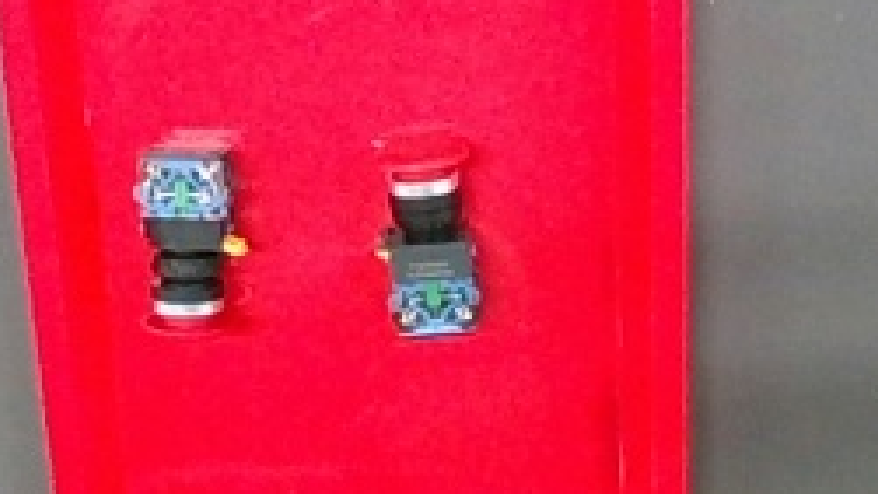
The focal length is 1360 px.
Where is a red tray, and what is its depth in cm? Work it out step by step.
Pixel: (285, 471)
Opposite edges: (27, 248), (684, 221)
Size in pixels = sqrt((684 - 27)^2 + (248 - 221)^2) = 658 px
Actual size ≈ 26.7 cm
Depth = focal length * actual size / size in pixels = 1360 * 26.7 / 658 = 55.2 cm
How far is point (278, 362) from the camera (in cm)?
58.4
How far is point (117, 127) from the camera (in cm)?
55.8
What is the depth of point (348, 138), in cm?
56.2
